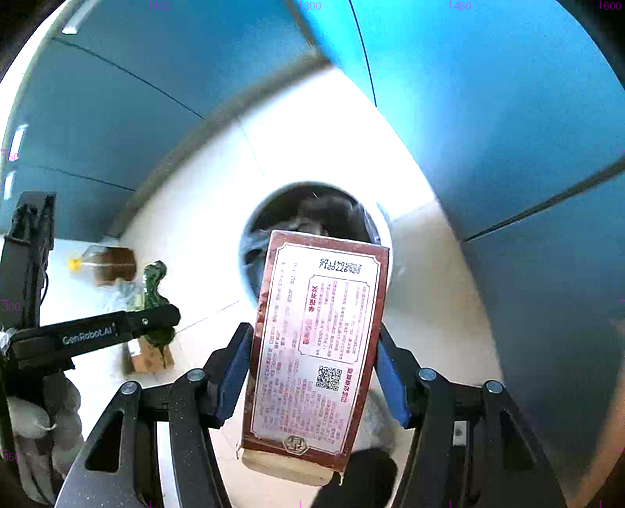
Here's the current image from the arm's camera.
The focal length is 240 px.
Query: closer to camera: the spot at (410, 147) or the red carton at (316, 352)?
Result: I'd say the red carton at (316, 352).
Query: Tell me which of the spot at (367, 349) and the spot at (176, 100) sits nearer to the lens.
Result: The spot at (367, 349) is nearer.
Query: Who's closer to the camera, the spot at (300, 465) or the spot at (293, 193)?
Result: It looks like the spot at (300, 465) is nearer.
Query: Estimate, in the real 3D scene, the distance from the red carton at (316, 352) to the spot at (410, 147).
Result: I'd say 18.4 in.
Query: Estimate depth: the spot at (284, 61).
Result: Estimated at 20.8 in.
